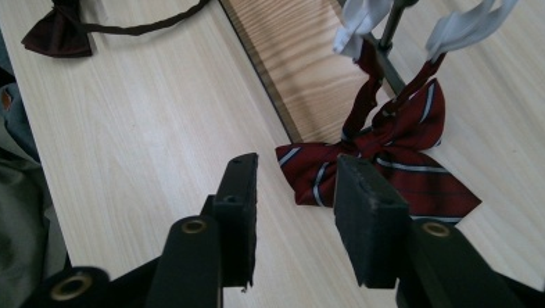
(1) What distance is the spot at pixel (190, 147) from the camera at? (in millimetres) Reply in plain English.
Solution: 277 millimetres or so.
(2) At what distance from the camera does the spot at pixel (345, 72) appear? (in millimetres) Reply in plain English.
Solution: Around 262 millimetres.
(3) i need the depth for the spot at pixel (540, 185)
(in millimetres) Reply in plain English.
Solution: The camera is 242 millimetres from the spot at pixel (540, 185).
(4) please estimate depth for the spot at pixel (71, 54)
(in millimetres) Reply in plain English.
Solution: About 296 millimetres.
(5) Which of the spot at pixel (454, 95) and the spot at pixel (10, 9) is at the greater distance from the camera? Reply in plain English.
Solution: the spot at pixel (10, 9)
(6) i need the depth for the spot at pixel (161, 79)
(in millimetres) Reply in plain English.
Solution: That's 291 millimetres.
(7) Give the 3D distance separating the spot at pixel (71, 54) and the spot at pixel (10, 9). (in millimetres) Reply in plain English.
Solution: Straight line: 110 millimetres.
